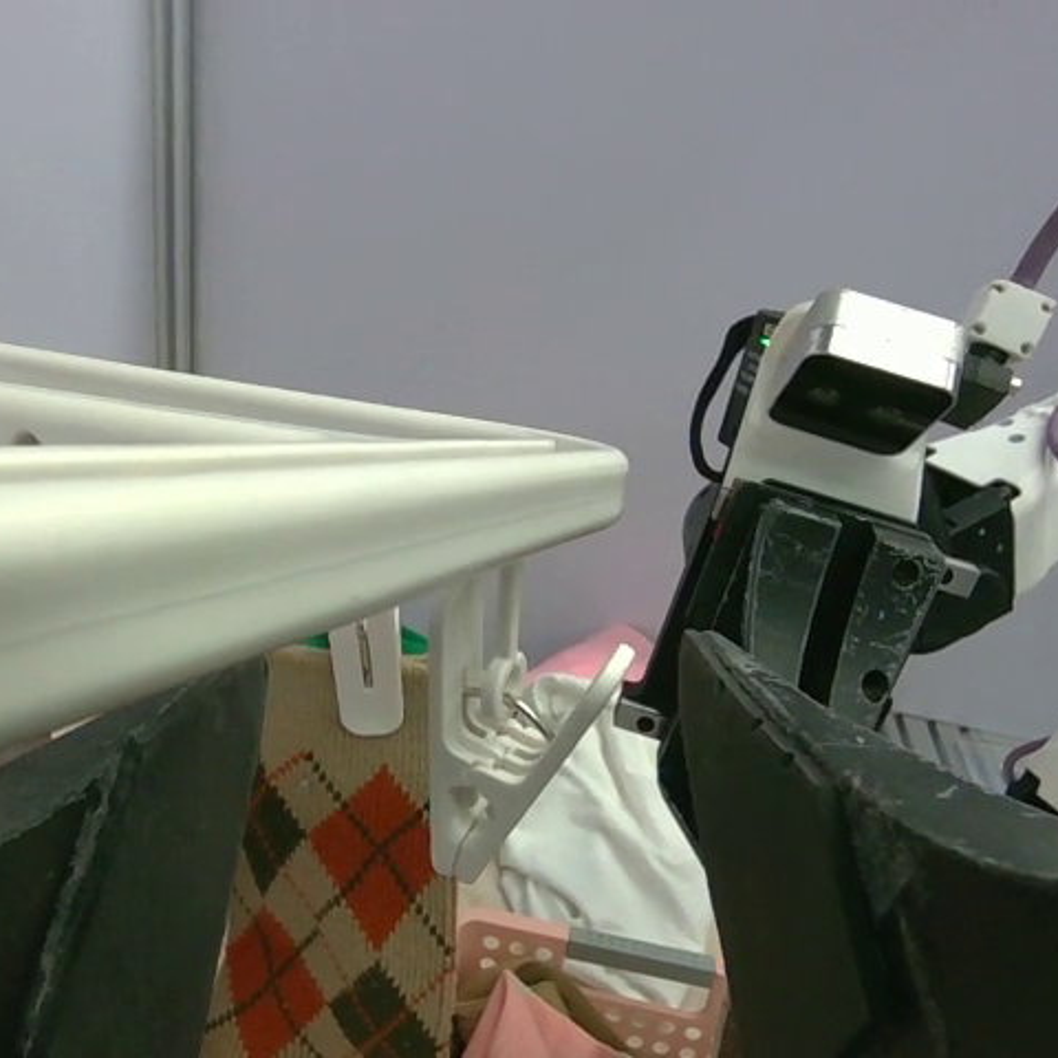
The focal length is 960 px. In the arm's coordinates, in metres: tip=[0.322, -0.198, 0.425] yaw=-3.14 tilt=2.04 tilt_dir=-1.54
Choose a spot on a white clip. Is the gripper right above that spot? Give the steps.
White clip: at (488, 739)
Going straight down, the gripper lands at: (464, 692)
Gap right in the image ≈ 0.004 m
Gap up in the image ≈ -0.002 m
Image right, in the arm's axes = (cos(yaw), sin(yaw)) = (cos(-3.14), sin(-3.14)) = (-1.000, -0.002)
Image up, in the arm's axes = (-sin(yaw), cos(yaw)) = (0.002, -1.000)
Move = gap right × image right + gap up × image up = 0.004 × (-1.000, -0.002) + (-0.002) × (0.002, -1.000) = (-0.004, 0.002) m
Target = tip + move = (0.322, -0.198) + (-0.004, 0.002) = (0.318, -0.196) m
Length of the move = √((-0.004)² + 0.002²) = 0.004 m
Lined up (within 0.02 m)? 0.004 < 0.02, so yes
